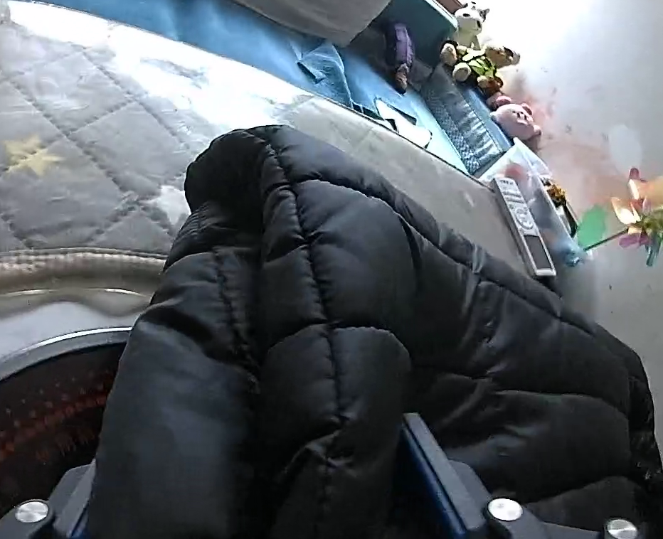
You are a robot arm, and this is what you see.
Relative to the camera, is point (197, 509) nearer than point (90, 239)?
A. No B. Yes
B
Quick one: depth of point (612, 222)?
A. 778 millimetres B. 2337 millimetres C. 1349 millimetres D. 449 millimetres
C
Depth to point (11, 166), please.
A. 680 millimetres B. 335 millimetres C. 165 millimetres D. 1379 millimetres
C
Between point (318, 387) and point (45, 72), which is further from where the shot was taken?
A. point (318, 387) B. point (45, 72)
B
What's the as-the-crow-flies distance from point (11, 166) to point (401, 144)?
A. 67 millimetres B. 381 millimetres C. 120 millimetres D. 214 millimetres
B
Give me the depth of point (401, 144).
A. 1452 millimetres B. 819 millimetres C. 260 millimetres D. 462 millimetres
D
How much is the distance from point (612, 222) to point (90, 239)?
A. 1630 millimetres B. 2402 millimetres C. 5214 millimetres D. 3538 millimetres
A
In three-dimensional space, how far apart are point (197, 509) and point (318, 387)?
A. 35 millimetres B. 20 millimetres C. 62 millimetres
A
